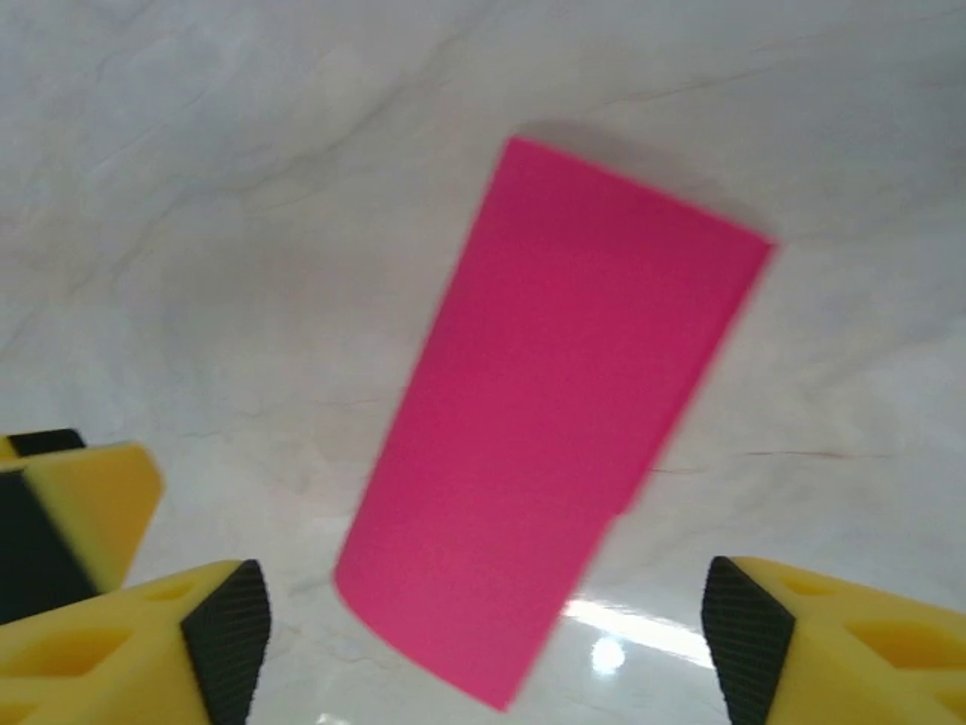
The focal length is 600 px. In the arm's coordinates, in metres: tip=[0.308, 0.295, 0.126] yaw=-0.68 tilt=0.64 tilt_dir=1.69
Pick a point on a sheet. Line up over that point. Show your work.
Sheet: at (559, 408)
Spot straight below the gripper: (649, 461)
Gap right in the image ~ -0.030 m
Gap up in the image ~ 0.017 m
Image right, in the arm's axes = (cos(yaw), sin(yaw)) = (cos(-0.68), sin(-0.68)) = (0.778, -0.629)
Image up, in the arm's axes = (-sin(yaw), cos(yaw)) = (0.629, 0.778)
Move = gap right * image right + gap up * image up = -0.030 * (0.778, -0.629) + 0.017 * (0.629, 0.778) = (-0.013, 0.032) m
Target = tip + move = (0.308, 0.295) + (-0.013, 0.032) = (0.295, 0.327) m
Distance to move = sqrt((-0.013)**2 + 0.032**2) = 0.035 m
Lined up already (within 0.02 m)? 0.035 >= 0.02, so no
